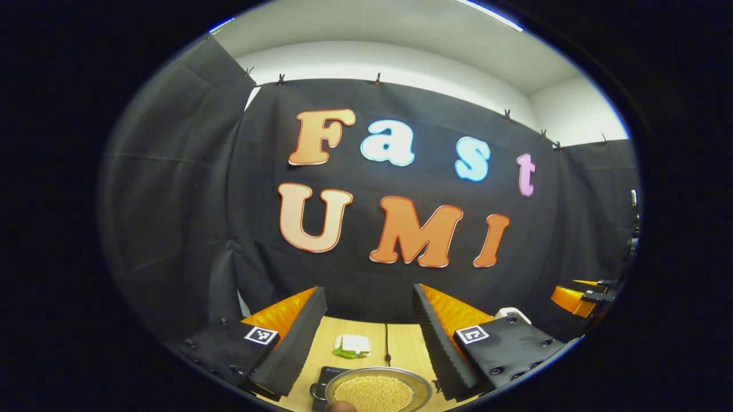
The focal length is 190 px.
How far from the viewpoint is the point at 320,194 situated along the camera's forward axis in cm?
76.6

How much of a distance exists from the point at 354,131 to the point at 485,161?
642mm

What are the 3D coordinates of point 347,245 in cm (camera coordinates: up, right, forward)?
(-19.2, -8.2, 77.2)

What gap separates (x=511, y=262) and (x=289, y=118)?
1437mm

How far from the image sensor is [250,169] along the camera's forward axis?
0.73 m

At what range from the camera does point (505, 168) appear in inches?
28.28

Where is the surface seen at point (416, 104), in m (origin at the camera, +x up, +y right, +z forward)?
(0.555, 0.241, 0.724)

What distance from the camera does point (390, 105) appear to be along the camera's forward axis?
733mm

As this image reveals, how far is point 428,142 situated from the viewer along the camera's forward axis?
2.428ft

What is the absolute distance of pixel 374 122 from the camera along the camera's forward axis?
0.74 m

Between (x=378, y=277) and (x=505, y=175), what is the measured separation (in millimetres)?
841

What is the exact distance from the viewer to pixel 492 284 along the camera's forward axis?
744 millimetres

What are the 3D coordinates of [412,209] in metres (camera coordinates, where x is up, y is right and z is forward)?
(-0.012, 0.190, 0.740)

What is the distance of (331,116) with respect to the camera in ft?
2.38

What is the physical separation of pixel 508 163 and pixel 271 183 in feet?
3.90

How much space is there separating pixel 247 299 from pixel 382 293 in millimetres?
744

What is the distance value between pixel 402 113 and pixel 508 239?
0.89 m

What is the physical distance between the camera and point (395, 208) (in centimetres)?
74.5
